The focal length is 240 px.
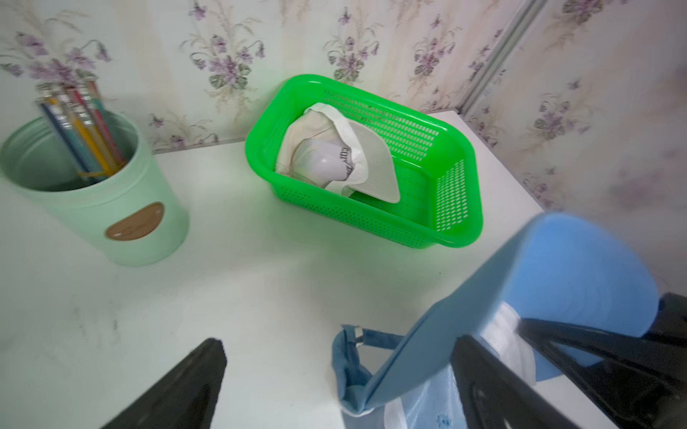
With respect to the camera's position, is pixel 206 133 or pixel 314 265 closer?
pixel 314 265

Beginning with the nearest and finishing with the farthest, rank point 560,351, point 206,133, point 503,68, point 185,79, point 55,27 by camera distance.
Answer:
point 560,351, point 55,27, point 185,79, point 206,133, point 503,68

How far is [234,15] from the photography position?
35.6 cm

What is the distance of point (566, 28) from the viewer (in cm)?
53.3

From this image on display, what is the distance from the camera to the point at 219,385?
95mm

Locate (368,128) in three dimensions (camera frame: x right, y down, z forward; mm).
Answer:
(62, -165, 508)

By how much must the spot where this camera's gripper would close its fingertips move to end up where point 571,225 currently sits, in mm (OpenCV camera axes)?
(132, -43, 41)

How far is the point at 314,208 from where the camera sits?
0.40m

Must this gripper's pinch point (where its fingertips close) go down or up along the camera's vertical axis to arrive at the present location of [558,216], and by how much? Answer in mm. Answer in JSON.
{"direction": "up", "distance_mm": 48}

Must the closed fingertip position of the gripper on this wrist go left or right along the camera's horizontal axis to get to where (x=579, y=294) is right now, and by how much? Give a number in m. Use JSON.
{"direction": "right", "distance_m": 0.158}

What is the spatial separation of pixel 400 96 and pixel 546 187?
1.472 ft

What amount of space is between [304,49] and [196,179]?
28.7 cm

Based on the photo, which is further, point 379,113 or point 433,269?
point 379,113

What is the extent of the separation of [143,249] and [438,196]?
0.48m

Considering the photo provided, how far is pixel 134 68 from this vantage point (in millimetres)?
349

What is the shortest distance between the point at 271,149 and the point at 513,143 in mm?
670

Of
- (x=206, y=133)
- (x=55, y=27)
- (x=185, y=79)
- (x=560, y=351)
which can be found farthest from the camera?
(x=206, y=133)

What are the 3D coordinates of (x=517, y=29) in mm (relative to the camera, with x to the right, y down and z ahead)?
(437, -418, 589)

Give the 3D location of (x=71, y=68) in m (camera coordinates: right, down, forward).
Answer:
(-0.357, -0.179, 0.320)

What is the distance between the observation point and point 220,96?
43.0cm

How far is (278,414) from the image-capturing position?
27.8cm

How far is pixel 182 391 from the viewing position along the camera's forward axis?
72mm

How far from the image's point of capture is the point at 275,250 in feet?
1.23

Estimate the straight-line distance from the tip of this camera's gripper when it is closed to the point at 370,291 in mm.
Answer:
291

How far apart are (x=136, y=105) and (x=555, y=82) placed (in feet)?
2.85

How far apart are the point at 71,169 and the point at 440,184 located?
1.771ft

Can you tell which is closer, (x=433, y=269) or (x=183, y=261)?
(x=183, y=261)
